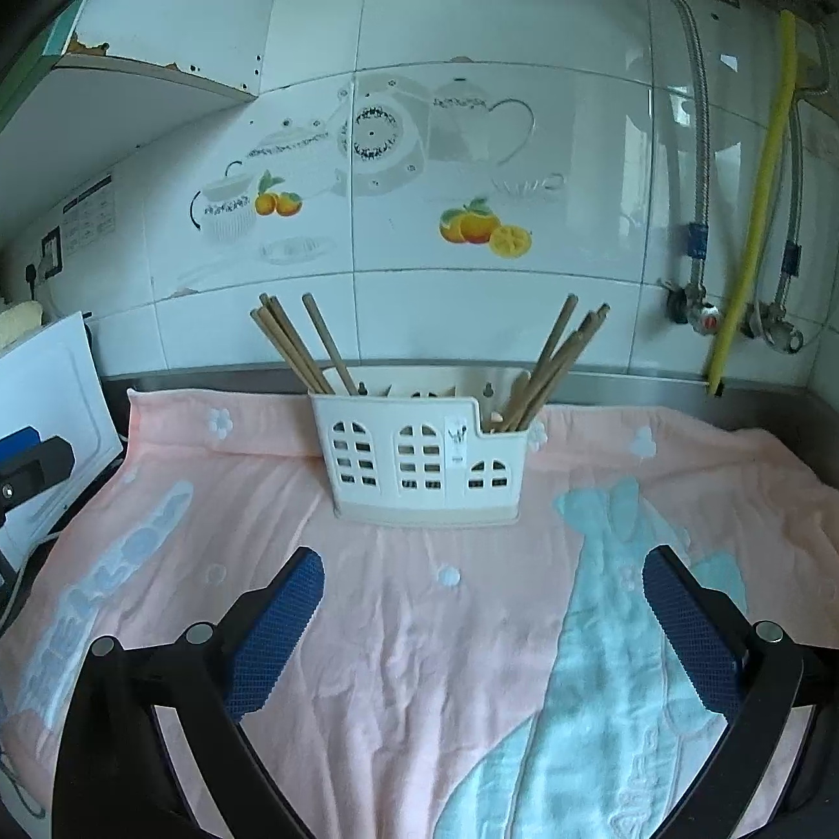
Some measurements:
Input: Hey, how wide's the white utensil holder at 408,458?
[A] 284mm
[B] 126mm
[C] 189mm
Output: [C] 189mm
